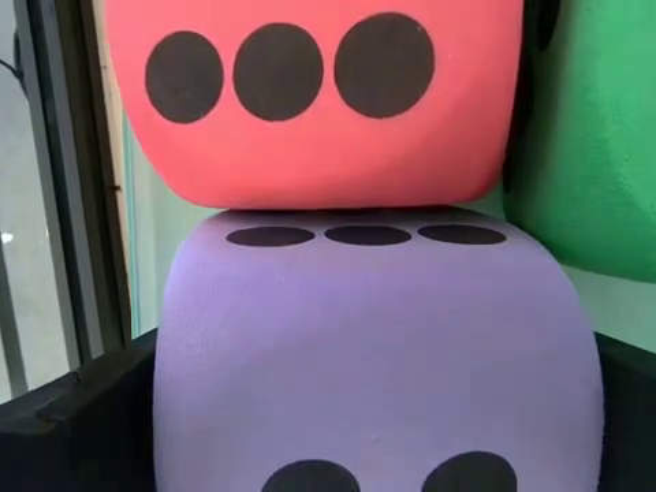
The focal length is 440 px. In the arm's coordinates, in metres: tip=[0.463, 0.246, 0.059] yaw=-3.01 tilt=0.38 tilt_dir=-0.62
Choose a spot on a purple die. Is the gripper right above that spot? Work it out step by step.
Purple die: pixel (379, 357)
Going straight down, the gripper lands at: (361, 327)
Gap right in the picture ≈ 0.012 m
Gap up in the picture ≈ 0.007 m (as if seen from straight overhead; perspective puts the point's pixel below the landing spot)
Picture right, in the arm's axes = (cos(yaw), sin(yaw)) = (cos(-3.01), sin(-3.01)) = (-0.991, -0.131)
Picture up, in the arm's axes = (-sin(yaw), cos(yaw)) = (0.131, -0.991)
Move = gap right × picture right + gap up × picture up = 0.012 × (-0.991, -0.131) + 0.007 × (0.131, -0.991) = (-0.011, -0.009) m
Target = tip + move = (0.463, 0.246) + (-0.011, -0.009) = (0.452, 0.237) m
Length of the move = √((-0.011)² + (-0.009)²) = 0.014 m
Lined up (within 0.02 m)? 0.014 < 0.02, so yes
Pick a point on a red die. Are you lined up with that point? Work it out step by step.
Red die: pixel (310, 101)
Going straight down, the gripper lands at: (361, 327)
Gap right in the picture ≈ -0.001 m
Gap up in the picture ≈ 0.046 m
Picture right, in the arm's axes = (cos(yaw), sin(yaw)) = (cos(-3.01), sin(-3.01)) = (-0.991, -0.131)
Picture up, in the arm's axes = (-sin(yaw), cos(yaw)) = (0.131, -0.991)
Move = gap right × picture right + gap up × picture up = -0.001 × (-0.991, -0.131) + 0.046 × (0.131, -0.991) = (0.007, -0.045) m
Target = tip + move = (0.463, 0.246) + (0.007, -0.045) = (0.470, 0.201) m
Length of the move = √(0.007² + (-0.045)²) = 0.046 m
Lined up (within 0.02 m)? 0.046 ≥ 0.02, so no
